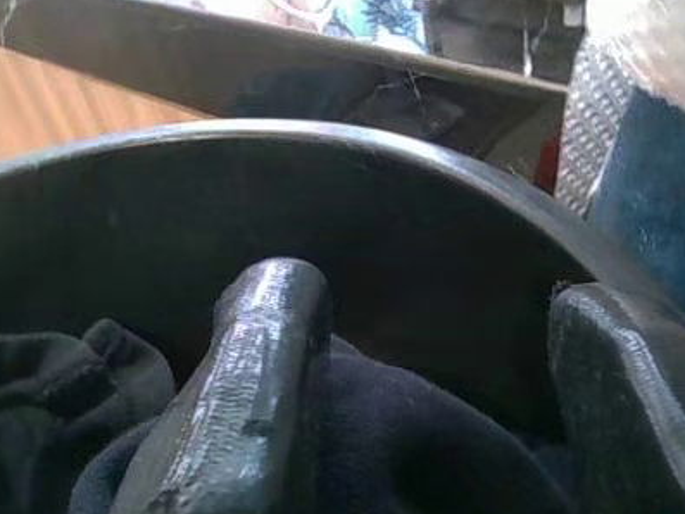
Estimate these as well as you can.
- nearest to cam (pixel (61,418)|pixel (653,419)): pixel (653,419)
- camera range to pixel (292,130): 8.3 in
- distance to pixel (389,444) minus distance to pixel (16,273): -5.5 in
